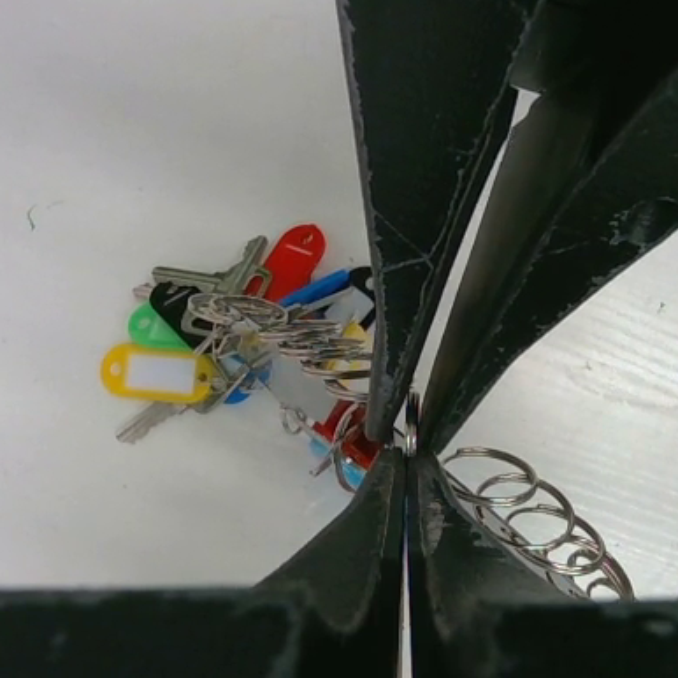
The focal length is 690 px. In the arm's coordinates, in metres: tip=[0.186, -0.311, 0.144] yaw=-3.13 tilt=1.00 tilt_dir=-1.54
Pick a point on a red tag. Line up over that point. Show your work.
Red tag: pixel (302, 245)
Spot straight below the gripper: (416, 456)
Error right in the image ≈ -0.046 m
Error up in the image ≈ 0.088 m
Image right, in the arm's axes = (cos(yaw), sin(yaw)) = (cos(-3.13), sin(-3.13)) = (-1.000, -0.012)
Image up, in the arm's axes = (-sin(yaw), cos(yaw)) = (0.012, -1.000)
Move = error right × image right + error up × image up = -0.046 × (-1.000, -0.012) + 0.088 × (0.012, -1.000) = (0.047, -0.087) m
New position = tip + move = (0.186, -0.311) + (0.047, -0.087) = (0.233, -0.398) m
Distance to move = √(0.047² + (-0.087)²) = 0.099 m
Already lined up (within 0.02 m)? 0.099 ≥ 0.02, so no
